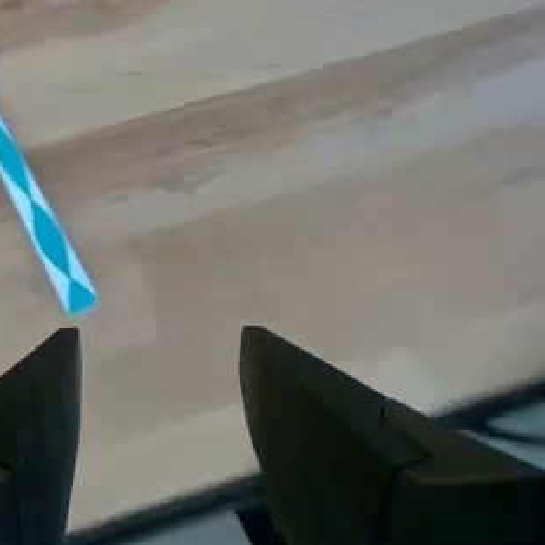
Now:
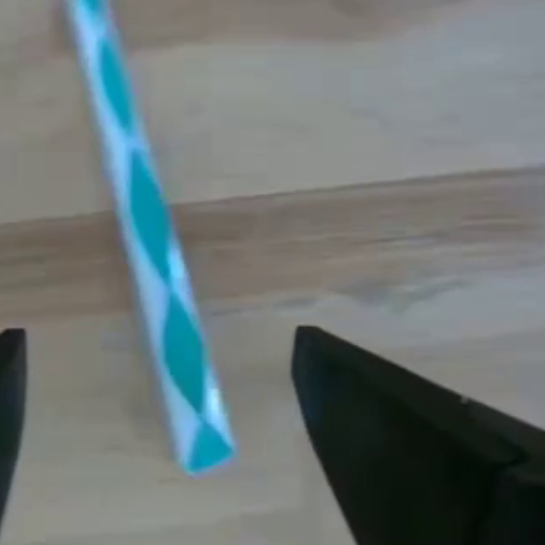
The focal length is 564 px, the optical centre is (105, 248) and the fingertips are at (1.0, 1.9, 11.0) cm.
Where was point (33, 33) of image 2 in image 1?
out of view
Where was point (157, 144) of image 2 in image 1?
[6, 115]
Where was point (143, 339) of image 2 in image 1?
[26, 237]
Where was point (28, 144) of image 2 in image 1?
out of view
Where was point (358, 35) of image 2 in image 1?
[116, 28]
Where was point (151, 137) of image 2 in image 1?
[2, 112]
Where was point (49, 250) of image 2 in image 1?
out of view
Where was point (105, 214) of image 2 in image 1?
out of view
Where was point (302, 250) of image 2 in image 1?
[115, 165]
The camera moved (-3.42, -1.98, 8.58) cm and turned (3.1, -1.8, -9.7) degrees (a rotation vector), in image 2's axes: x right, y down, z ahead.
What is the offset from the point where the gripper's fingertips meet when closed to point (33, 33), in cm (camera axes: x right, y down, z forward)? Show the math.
Match in image 1: out of view, so can't triangulate
Depth ≈ 12.2 cm
Right of the camera = (x − centre x) × depth / focal length = (33 − 105) × 12.2 / 564 = -1.6 cm
Down from the camera = (y − centre y) × depth / focal length = (33 − 248) × 12.2 / 564 = -4.7 cm
From the fingertips = (right, down, depth) − fingertips = (-1.6, -4.7, 12.2) − (1.0, 1.9, 11.0) = (-2.6, -6.6, 1.2) cm
Would the fingertips close on that exact spot? no
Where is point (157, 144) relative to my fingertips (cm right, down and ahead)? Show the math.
Match in image 1: (6, 115)
Lens distortion: small
Without the rotation = (6, 115) rotated by (-3.1, 1.8, 9.7) degrees = (46, 134)
Shift in x = 46 − 157 = -111 px
Pixels from centre = 46 − 105 = -59 px
Depth = (focal length × move right − pixels from centre × move ahead) / shift = (564 × (-3.42) − (-59) × 8.58) / (-111) = (-1928.88 − (-506.22)) / (-111) = -1422.66 / (-111) = 12.8 cm
Right of the camera = (x − centre x) × depth / focal length = (157 − 105) × 12.8 / 564 = 1.2 cm
Down from the camera = (y − centre y) × depth / focal length = (144 − 248) × 12.8 / 564 = -2.4 cm
From the fingertips = (right, down, depth) − fingertips = (1.2, -2.4, 12.8) − (1.0, 1.9, 11.0) = (0.2, -4.3, 1.8) cm
Would the fingertips close on that exact spot? no
